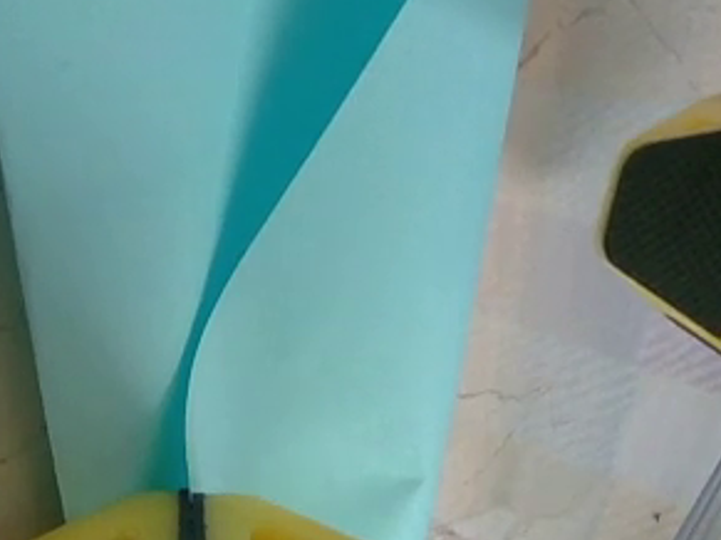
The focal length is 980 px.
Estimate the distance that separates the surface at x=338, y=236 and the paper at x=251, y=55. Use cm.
2.5 cm

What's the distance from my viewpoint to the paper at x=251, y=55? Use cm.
8.6 cm

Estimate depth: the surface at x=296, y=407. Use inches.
4.2 in

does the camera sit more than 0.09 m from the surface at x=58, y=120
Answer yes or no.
no

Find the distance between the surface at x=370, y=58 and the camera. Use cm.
10.0 cm

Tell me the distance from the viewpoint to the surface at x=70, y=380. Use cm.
8.0 cm

